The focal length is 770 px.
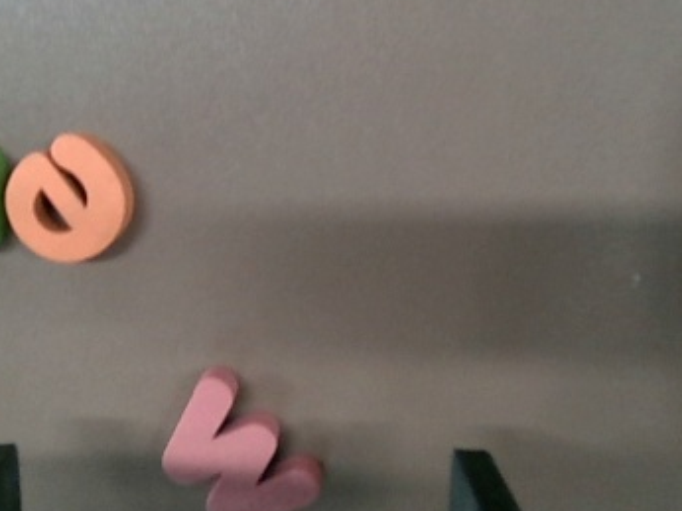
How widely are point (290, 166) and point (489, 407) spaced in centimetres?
6.9

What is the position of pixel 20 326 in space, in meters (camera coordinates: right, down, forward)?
(-0.072, 0.016, 0.170)

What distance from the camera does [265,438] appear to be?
16.7cm

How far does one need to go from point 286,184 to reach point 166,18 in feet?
0.14

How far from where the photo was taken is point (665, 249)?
16.5 cm

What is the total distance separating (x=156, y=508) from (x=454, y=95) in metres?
0.12

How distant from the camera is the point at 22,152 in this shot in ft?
0.53

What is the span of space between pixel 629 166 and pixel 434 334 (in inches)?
2.13

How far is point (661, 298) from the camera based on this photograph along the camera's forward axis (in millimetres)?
167

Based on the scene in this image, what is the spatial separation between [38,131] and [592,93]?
118 millimetres

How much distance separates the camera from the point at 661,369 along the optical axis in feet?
0.56

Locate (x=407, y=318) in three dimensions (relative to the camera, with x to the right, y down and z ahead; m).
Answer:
(0.014, 0.013, 0.169)

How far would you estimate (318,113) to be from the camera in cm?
16.0

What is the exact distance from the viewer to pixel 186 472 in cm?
16.9

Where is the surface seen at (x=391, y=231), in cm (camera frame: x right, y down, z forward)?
(1.1, -0.5, 16.5)

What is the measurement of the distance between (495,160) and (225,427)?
0.08 m

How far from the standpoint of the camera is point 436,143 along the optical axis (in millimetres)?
161

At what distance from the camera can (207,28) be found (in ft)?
0.51
